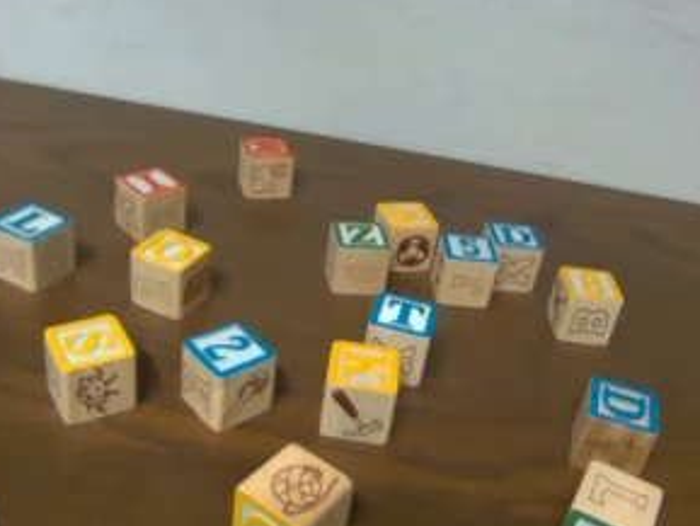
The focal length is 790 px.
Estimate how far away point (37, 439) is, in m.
0.31
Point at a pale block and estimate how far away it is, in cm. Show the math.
Location: (88, 347)
Edges: (80, 320), (104, 416)
Size in pixels = √((104 - 80)² + (416 - 320)²) = 99 px
Physical size ≈ 4.1 cm
Depth = focal length · physical size / size in pixels = 790 · 4.1 / 99 = 32.7 cm
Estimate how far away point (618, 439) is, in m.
0.34
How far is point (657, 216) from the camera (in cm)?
59.8
